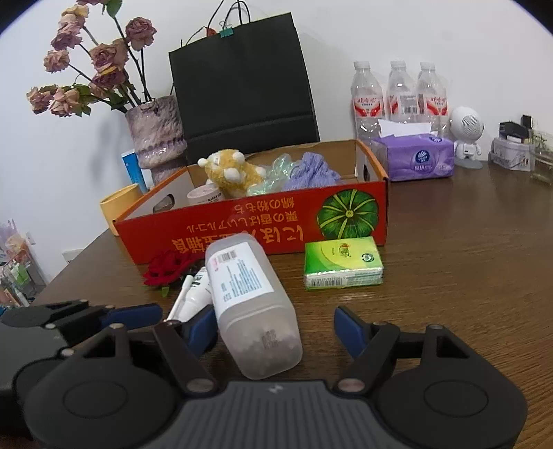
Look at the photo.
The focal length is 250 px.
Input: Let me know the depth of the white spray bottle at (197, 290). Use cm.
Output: 20.2cm.
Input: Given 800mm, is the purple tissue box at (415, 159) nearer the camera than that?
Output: Yes.
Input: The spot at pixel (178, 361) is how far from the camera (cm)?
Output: 6.5cm.
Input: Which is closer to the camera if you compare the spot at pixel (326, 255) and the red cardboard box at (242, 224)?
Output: The spot at pixel (326, 255).
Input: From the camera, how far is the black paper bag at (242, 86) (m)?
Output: 0.387m.
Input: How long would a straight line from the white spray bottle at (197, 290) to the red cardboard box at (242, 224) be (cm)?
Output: 8.6cm.
